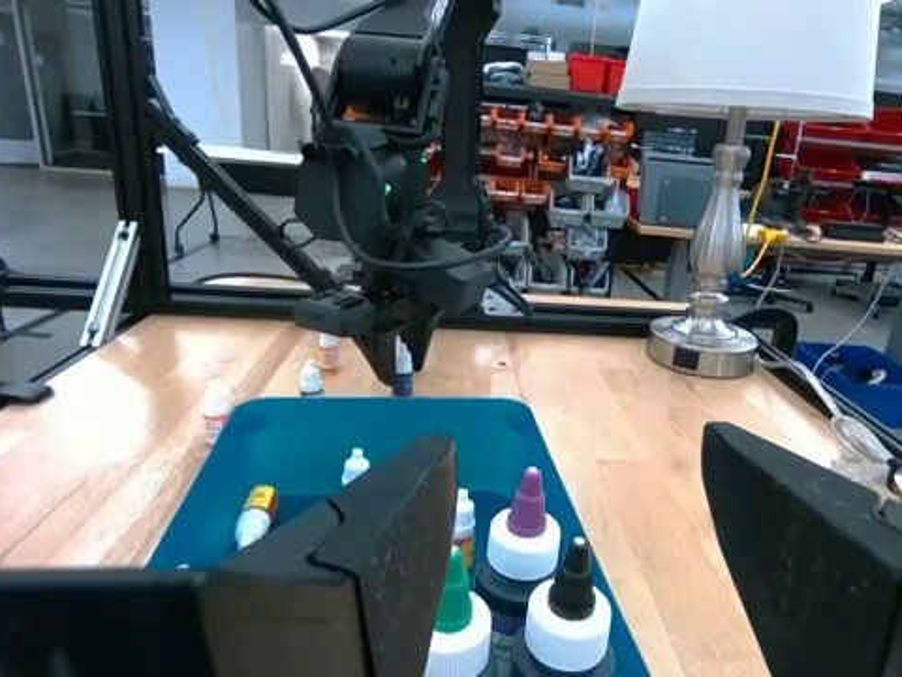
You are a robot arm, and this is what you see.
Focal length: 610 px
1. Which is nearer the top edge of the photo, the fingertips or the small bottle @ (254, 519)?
the fingertips
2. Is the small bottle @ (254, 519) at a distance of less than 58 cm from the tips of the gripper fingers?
yep
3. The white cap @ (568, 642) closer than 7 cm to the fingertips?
nope
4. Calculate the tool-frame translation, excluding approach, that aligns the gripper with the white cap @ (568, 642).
right 0.4 cm; down 9.8 cm
